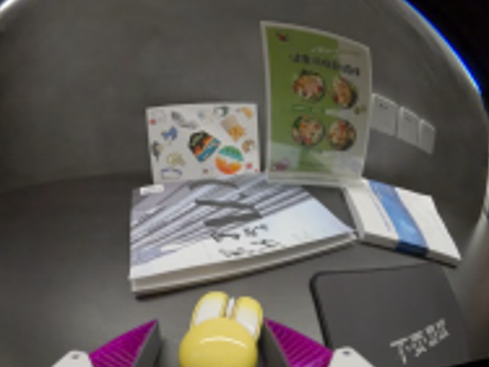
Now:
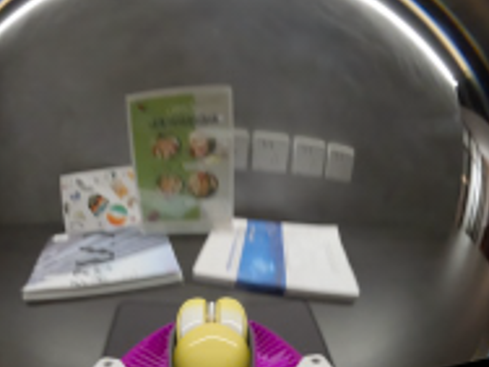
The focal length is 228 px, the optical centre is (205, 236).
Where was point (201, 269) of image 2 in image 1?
[368, 228]
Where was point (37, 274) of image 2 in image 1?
[142, 244]
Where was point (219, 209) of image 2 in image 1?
[352, 164]
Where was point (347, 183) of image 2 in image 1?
[429, 156]
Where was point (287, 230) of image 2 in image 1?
[401, 194]
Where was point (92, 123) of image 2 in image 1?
[193, 48]
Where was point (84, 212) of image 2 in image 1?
[183, 154]
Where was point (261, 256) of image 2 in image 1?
[401, 217]
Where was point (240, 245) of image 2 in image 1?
[380, 205]
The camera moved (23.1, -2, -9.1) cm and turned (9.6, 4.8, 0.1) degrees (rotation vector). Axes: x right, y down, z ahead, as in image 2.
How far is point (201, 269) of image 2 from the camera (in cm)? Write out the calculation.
In image 1: (368, 228)
Lens distortion: too large to triangulate
Depth by eye ≈ 38.8 cm
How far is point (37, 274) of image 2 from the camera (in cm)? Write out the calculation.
In image 1: (142, 244)
Lens distortion: too large to triangulate
Depth by eye ≈ 35.5 cm
